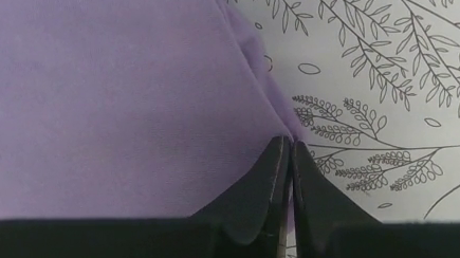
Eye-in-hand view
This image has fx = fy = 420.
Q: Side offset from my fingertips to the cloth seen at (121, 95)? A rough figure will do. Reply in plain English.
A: The side-to-side move that centers the gripper on the cloth seen at (121, 95) is 7cm to the left.
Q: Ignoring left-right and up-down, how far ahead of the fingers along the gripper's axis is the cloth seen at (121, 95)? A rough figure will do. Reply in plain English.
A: The approach depth from the fingertips to the cloth seen at (121, 95) is about 2cm.
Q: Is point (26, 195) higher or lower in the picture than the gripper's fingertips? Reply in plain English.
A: Point (26, 195) is lower in the picture.
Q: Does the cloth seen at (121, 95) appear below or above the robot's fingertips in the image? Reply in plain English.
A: The cloth seen at (121, 95) appears above the robot's fingertips in the image.
